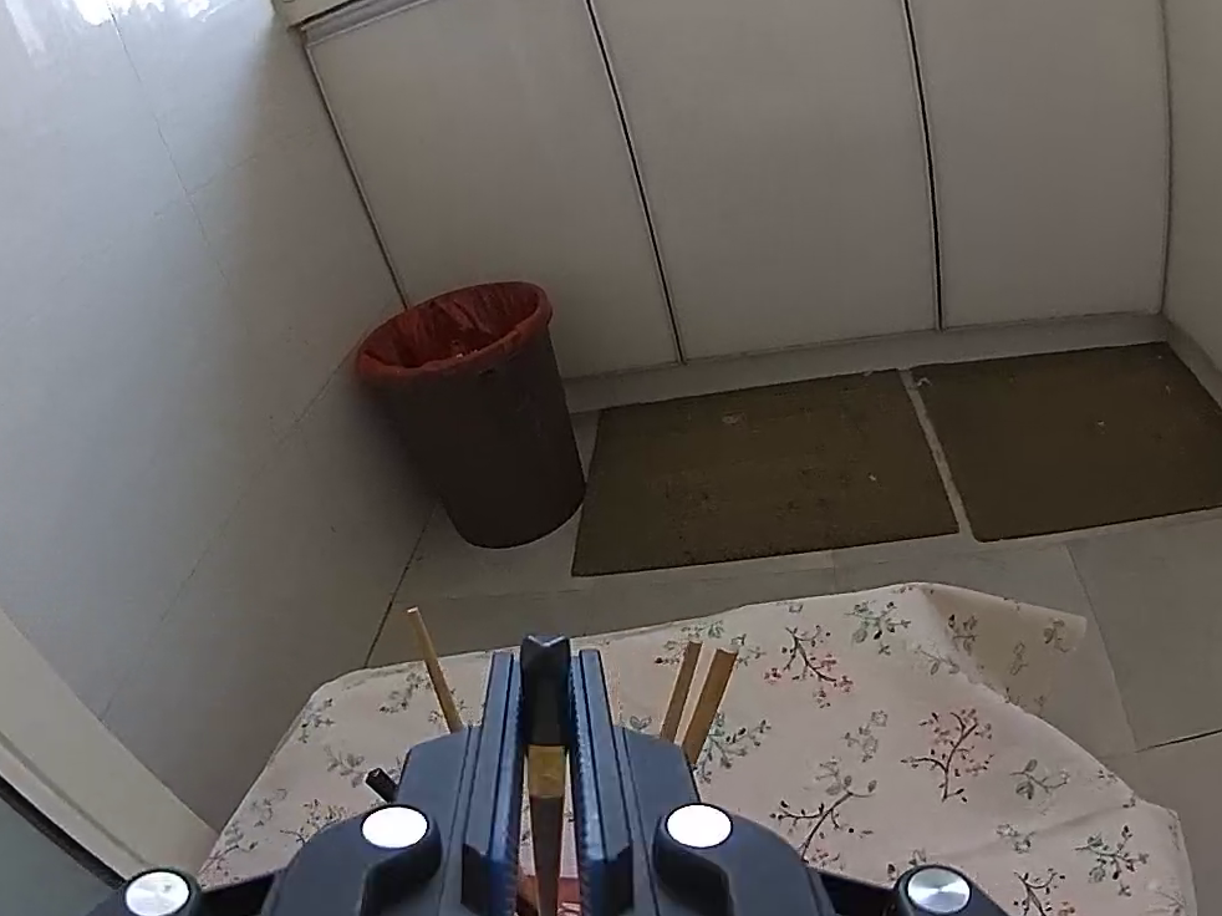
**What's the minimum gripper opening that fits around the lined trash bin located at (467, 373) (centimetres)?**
Maybe 22.6 cm.

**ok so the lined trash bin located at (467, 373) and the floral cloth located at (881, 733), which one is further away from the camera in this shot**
The more distant is the lined trash bin.

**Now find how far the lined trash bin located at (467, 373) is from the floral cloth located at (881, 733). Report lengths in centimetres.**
approx 62.9 cm

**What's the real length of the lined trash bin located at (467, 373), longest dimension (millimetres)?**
I make the lined trash bin located at (467, 373) about 372 mm.

